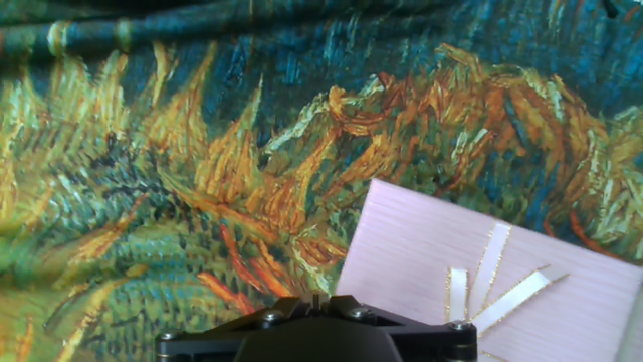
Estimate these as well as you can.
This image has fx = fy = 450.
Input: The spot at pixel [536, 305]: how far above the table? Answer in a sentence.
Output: Its height is 9.1 centimetres.
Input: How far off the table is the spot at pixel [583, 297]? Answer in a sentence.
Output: Its height is 9.7 centimetres.
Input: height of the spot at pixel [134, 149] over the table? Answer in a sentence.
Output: It's 0.0 centimetres up.
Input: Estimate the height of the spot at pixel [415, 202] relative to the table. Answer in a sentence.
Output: It's 6.9 centimetres up.
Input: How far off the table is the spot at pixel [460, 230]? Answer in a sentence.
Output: Its height is 7.6 centimetres.
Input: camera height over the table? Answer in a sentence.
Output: The camera is at 32.5 centimetres.
